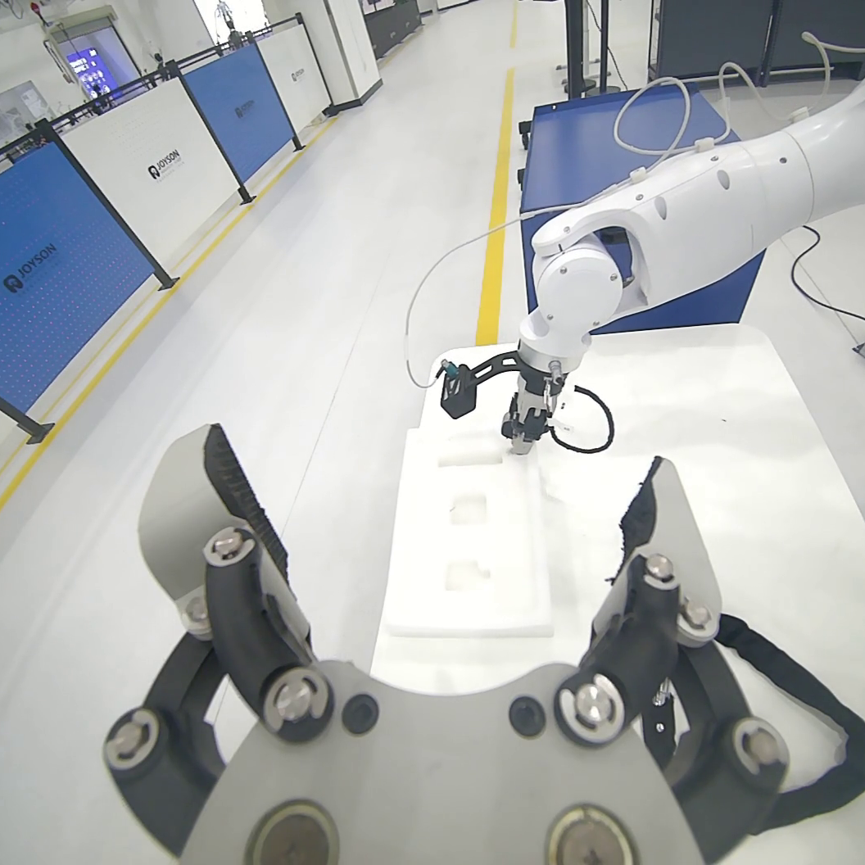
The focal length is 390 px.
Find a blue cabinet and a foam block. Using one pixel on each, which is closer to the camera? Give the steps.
Blue cabinet: at (581, 164), depth ≈ 73.9 cm
Foam block: at (471, 555), depth ≈ 50.2 cm
Comparison: 50.2 < 73.9
Closer to the camera: foam block
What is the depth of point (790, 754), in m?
0.34
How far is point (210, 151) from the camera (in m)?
3.29
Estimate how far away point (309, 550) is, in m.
1.27
